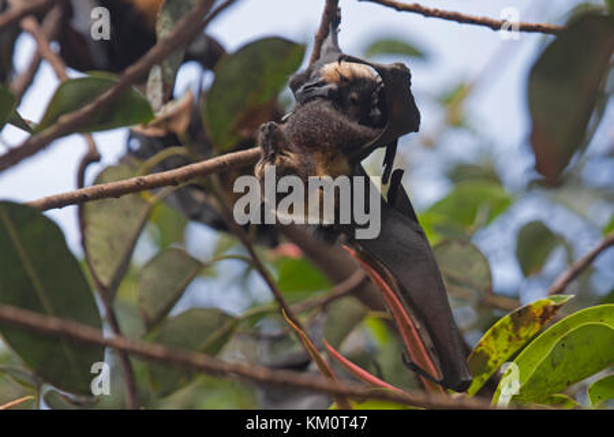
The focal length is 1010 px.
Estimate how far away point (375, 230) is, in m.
0.839
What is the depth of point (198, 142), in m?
1.188
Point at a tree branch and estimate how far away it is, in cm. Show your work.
Pixel: (150, 180)
Edge pixels: (30, 205), (259, 156)
Size in pixels = √((259 − 30)² + (205 − 156)²) = 234 px
True size ≈ 18.4 cm
Distance from the camera = focal length × true size ÷ size in pixels = 1010 × 18.4 ÷ 234 = 79.4 cm
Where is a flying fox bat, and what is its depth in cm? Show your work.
Pixel: (337, 149)
Edge pixels: (332, 23), (463, 389)
Size in pixels = √((463 − 332)² + (389 − 23)²) = 389 px
True size ≈ 31.5 cm
Distance from the camera = focal length × true size ÷ size in pixels = 1010 × 31.5 ÷ 389 = 81.8 cm
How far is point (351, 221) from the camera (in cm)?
82.8
